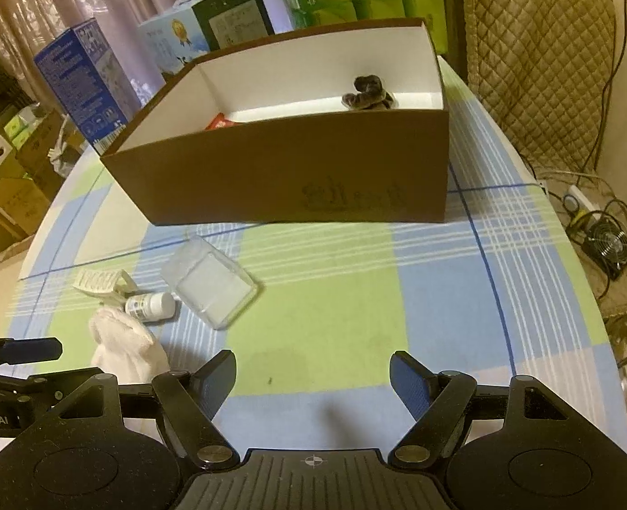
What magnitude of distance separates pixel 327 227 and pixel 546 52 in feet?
2.073

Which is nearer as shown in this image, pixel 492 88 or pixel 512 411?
pixel 512 411

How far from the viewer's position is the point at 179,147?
10.64 inches

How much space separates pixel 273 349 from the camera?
0.256 metres

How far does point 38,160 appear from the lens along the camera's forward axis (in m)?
0.912

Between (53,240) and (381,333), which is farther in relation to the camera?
(53,240)

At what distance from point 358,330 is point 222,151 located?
0.182 metres

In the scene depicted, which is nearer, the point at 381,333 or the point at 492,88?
the point at 381,333

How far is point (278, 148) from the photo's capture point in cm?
25.4

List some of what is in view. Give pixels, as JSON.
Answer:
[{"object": "red-and-white packet", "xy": [223, 122]}]

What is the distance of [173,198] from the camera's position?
335mm

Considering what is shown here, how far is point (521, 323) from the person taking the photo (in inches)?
8.39

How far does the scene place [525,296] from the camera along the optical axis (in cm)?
22.5

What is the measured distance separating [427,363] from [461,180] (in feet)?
0.625

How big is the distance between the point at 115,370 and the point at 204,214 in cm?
19.0

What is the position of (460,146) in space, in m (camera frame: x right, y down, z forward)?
(0.165, -0.124, 0.341)

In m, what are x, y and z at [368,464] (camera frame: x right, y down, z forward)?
(0.010, 0.038, 0.052)

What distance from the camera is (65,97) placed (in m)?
0.428
